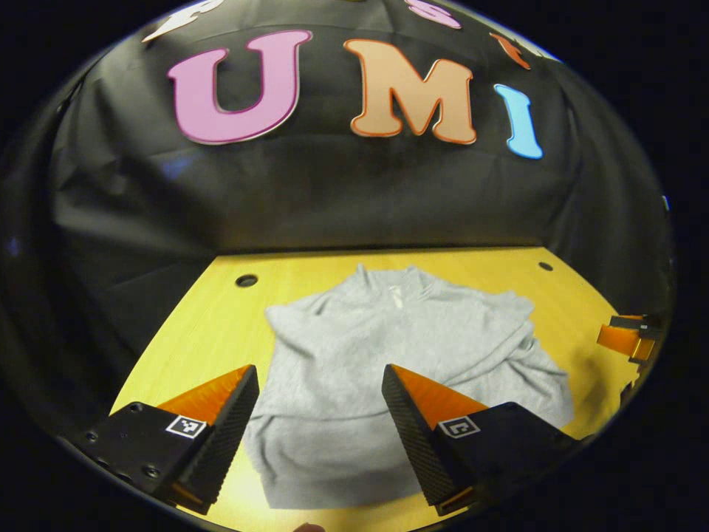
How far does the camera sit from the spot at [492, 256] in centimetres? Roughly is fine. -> roughly 58 cm
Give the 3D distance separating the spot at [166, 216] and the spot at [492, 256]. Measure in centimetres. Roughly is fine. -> roughly 85 cm
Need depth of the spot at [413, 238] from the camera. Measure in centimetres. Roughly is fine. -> roughly 59 cm
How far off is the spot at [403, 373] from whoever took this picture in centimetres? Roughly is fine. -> roughly 12 cm
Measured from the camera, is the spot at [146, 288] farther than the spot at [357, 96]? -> yes
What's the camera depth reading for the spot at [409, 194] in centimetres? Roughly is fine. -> roughly 52 cm
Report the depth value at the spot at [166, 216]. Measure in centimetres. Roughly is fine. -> roughly 41 cm
